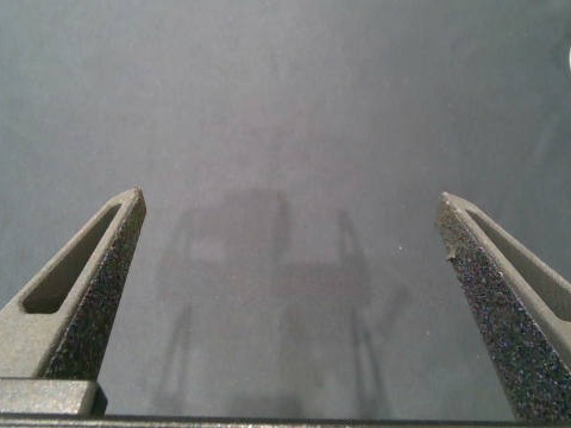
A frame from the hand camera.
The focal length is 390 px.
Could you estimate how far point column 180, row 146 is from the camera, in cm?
Somewhere near 28.1 cm.
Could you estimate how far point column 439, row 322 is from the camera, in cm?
Somewhere near 24.3 cm.
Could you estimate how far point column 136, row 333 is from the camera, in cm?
Somewhere near 22.7 cm.
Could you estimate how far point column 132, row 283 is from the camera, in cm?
Somewhere near 23.8 cm.
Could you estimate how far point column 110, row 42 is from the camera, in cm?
Somewhere near 31.9 cm.
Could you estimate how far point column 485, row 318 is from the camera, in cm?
Somewhere near 10.1 cm.
